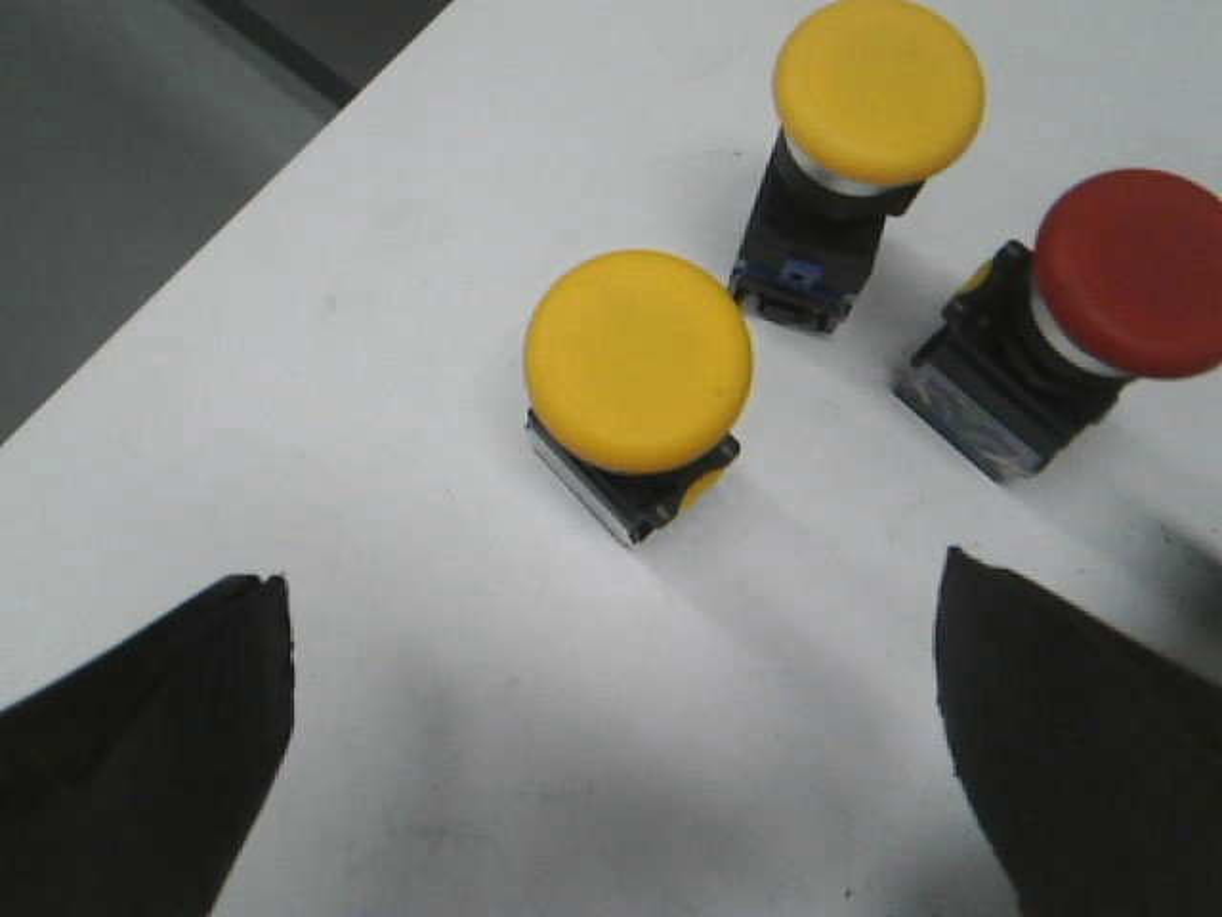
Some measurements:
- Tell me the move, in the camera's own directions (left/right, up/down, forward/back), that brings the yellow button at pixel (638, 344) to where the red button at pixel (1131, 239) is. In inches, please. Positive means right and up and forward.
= (3, 1, 0)
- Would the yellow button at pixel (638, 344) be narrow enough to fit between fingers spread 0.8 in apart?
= No.
